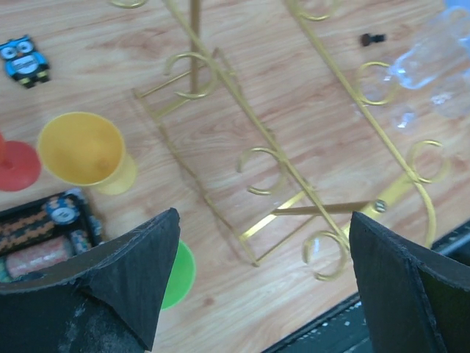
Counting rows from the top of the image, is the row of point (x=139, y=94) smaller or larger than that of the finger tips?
smaller
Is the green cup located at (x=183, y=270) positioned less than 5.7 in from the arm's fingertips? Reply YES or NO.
NO
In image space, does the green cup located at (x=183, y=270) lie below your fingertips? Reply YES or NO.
YES
